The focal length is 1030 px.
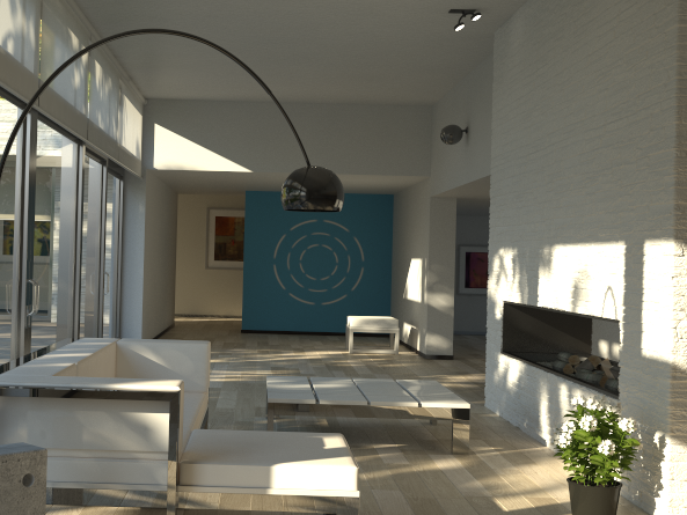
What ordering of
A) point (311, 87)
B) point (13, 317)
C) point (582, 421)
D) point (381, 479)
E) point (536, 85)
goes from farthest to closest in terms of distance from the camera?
point (311, 87) > point (536, 85) > point (13, 317) > point (381, 479) > point (582, 421)

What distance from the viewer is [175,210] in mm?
16539

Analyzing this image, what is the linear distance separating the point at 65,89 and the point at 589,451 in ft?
15.1

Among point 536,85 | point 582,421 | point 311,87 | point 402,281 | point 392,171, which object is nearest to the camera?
point 582,421

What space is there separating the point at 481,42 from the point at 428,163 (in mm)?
3681

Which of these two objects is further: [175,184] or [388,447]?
[175,184]

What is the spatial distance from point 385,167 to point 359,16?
4.55m

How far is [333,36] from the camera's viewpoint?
871 cm

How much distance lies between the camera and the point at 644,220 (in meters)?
5.13

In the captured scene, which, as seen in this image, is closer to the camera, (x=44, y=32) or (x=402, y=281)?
(x=44, y=32)

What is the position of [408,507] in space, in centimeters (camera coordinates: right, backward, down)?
(30, -488, 117)

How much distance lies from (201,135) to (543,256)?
6.34 m

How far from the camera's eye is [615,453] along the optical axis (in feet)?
15.3

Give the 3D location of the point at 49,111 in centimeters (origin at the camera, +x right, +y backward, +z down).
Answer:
(-200, -683, -99)

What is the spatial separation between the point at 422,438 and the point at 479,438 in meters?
0.39

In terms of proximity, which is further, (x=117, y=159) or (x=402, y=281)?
(x=402, y=281)

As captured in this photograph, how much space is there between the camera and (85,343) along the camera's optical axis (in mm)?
5612

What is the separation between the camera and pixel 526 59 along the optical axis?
24.5ft

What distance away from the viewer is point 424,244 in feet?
42.1

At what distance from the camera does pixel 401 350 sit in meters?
13.7

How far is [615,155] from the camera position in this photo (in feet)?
18.2

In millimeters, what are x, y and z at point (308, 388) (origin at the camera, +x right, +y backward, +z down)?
(-232, -6778, 861)

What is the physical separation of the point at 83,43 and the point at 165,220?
6.83 metres
